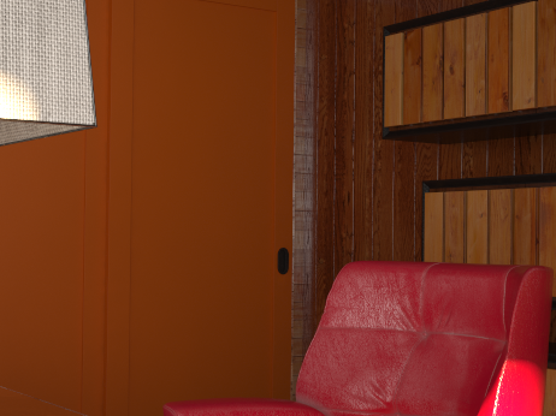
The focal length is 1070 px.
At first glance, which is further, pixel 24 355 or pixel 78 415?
pixel 24 355

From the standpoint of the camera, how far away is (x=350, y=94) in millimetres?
4325

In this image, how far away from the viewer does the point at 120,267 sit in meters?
4.05

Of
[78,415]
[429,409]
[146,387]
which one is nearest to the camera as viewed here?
[78,415]

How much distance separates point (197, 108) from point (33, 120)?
3395 millimetres

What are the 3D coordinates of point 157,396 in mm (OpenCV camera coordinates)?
(-473, 736, 4139)

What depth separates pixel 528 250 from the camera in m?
3.15

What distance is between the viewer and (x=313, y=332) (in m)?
4.48

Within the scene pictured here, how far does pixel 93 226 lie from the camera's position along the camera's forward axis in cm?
402

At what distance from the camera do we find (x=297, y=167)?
455 centimetres

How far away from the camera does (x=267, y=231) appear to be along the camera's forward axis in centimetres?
446

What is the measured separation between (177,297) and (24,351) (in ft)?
2.16

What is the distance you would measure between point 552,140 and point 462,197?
38 centimetres

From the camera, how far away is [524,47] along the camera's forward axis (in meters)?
3.19

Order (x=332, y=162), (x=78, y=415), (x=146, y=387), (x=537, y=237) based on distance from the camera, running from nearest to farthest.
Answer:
1. (x=78, y=415)
2. (x=537, y=237)
3. (x=146, y=387)
4. (x=332, y=162)

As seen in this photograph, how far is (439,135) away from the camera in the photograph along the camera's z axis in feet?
11.7

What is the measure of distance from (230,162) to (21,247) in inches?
37.8

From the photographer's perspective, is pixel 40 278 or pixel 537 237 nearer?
pixel 537 237

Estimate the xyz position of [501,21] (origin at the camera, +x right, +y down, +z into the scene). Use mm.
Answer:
(663, -559, 3260)

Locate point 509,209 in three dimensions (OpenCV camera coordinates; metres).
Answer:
(0.68, 0.01, 3.21)

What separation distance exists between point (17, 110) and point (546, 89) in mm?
2441

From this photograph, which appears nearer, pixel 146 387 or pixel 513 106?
pixel 513 106

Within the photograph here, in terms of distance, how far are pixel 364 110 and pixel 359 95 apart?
7 centimetres
